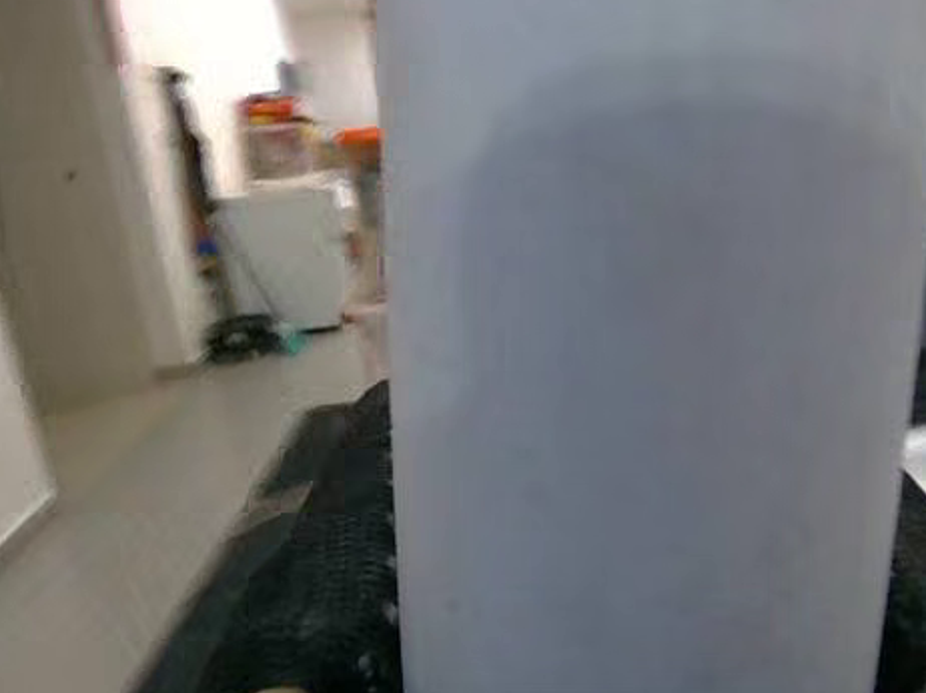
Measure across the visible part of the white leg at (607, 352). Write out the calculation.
True span ~ 4.0 cm
Opposite edges: (391, 352), (916, 352)
Span in the image = 916 - 391 = 525 px
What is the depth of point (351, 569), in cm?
6.3
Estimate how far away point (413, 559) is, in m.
0.058
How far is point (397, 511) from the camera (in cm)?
6.0
